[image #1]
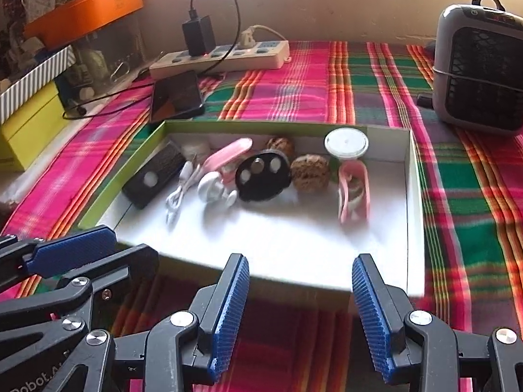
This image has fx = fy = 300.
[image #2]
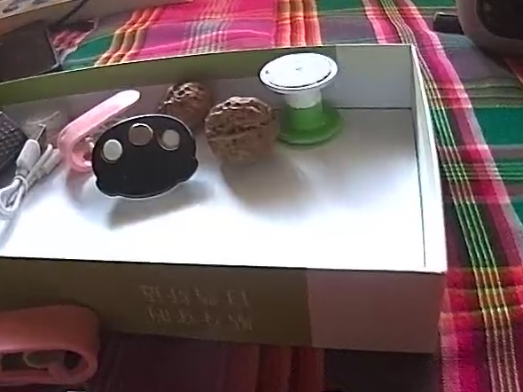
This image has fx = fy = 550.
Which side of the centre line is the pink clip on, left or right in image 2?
left

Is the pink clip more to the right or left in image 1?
right

